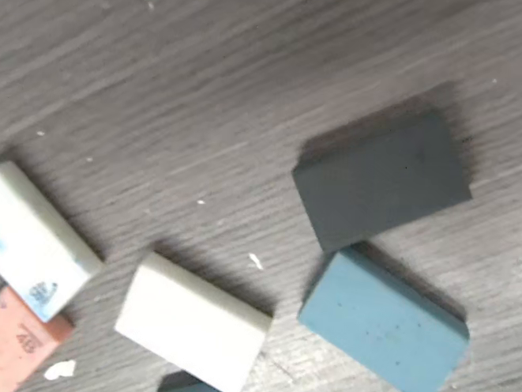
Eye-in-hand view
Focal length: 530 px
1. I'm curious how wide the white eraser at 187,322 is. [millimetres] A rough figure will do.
27
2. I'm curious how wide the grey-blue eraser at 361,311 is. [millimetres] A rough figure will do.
26
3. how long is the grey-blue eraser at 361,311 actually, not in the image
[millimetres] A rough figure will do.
44
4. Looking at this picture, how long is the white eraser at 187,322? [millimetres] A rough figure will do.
44
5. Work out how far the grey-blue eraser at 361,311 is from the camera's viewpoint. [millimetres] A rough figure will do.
154
